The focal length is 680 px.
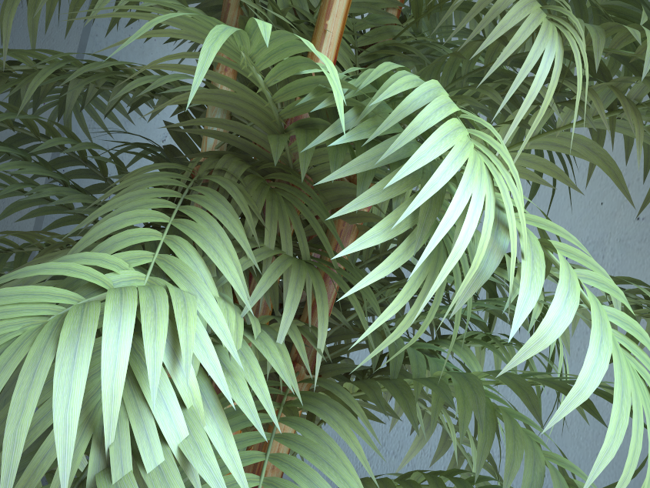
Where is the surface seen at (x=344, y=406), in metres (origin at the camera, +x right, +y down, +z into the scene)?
(0.01, 0.12, 0.52)

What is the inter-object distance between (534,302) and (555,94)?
0.92 feet

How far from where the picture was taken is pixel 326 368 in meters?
0.63

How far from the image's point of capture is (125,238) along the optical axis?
0.40 metres

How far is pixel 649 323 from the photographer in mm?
648

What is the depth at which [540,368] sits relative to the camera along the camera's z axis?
1529 millimetres

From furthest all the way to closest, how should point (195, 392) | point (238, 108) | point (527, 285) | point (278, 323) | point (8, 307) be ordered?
point (238, 108) > point (278, 323) > point (527, 285) > point (195, 392) > point (8, 307)

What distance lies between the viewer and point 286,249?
489mm

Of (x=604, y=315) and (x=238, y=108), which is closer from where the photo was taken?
(x=604, y=315)

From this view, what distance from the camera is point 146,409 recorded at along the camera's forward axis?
323 mm

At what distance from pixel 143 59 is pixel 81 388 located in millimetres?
2038

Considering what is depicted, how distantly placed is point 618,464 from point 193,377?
1.35 meters

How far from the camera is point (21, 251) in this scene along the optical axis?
2.05 ft

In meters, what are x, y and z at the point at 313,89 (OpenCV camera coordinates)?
(-0.01, -0.10, 0.45)

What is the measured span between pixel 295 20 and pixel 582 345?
3.77 ft

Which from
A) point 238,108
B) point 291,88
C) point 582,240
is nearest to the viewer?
point 291,88

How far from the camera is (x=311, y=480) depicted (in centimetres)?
41

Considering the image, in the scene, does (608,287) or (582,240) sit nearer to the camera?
(608,287)

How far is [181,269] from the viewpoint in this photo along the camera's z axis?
39 cm

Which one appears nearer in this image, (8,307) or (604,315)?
(8,307)

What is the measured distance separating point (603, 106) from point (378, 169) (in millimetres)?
184

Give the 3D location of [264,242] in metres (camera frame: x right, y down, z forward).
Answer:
(-0.04, 0.00, 0.48)

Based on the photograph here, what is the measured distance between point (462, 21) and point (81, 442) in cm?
37
